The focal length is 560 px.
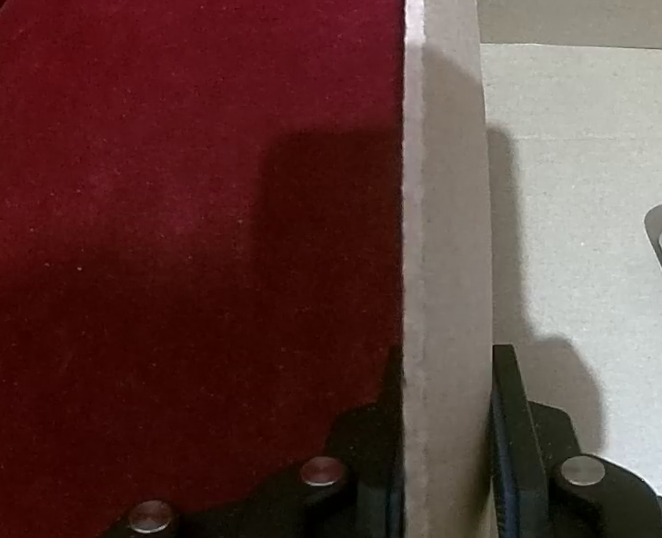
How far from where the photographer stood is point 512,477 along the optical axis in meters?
0.08

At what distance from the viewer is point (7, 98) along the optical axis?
10.77 inches

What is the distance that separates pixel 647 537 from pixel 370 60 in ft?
0.67

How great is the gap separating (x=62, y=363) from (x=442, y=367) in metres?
0.19

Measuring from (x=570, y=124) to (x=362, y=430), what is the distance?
152mm

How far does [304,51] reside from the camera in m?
0.23

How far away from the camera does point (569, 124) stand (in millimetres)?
190

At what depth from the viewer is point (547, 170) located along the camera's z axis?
0.616 feet

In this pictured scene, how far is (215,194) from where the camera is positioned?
0.22 m

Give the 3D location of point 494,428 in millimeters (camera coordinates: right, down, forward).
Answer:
(30, 31, 102)

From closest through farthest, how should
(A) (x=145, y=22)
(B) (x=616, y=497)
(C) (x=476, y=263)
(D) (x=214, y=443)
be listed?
1. (B) (x=616, y=497)
2. (C) (x=476, y=263)
3. (D) (x=214, y=443)
4. (A) (x=145, y=22)

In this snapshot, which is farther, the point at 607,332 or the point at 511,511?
the point at 607,332

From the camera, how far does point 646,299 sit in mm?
168

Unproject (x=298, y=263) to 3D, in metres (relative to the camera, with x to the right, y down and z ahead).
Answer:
(-0.012, -0.002, 0.201)

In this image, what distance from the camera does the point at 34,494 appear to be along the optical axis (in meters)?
0.20

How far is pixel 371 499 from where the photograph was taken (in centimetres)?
7.6

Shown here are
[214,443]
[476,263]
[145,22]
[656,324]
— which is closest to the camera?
[476,263]

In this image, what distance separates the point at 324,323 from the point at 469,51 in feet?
0.35

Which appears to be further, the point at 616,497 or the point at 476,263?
the point at 476,263

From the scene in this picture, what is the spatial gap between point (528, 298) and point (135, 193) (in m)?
0.16

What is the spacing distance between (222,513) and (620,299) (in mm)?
148

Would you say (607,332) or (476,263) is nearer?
(476,263)

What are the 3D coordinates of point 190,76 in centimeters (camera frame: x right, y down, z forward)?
(-6.7, -8.6, 24.2)
